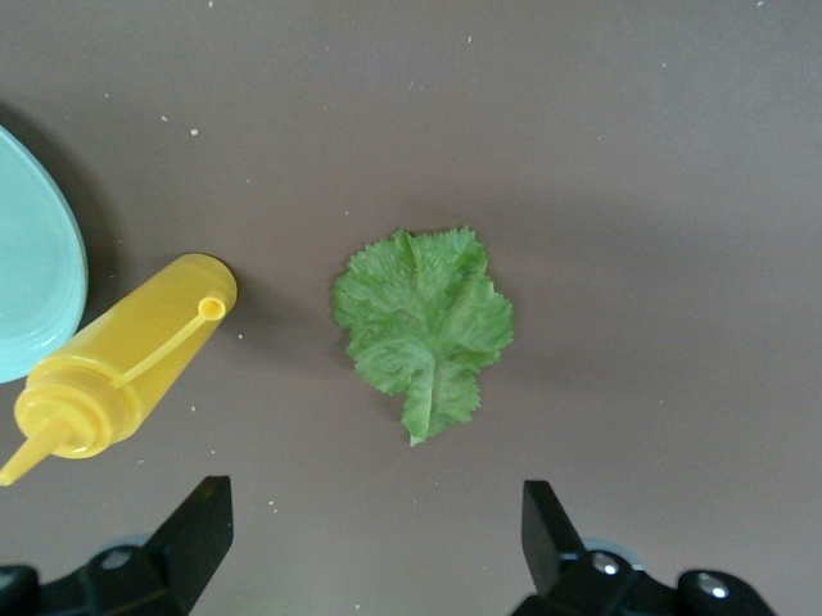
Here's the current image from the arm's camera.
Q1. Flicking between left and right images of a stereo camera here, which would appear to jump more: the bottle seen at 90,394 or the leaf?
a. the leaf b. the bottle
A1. b

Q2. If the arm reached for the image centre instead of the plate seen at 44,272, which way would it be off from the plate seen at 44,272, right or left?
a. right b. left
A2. a

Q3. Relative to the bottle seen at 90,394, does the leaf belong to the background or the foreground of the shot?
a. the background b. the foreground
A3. a

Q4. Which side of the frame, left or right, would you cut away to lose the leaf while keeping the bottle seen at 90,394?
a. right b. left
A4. a

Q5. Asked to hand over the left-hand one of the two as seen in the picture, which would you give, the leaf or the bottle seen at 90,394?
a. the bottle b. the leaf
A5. a

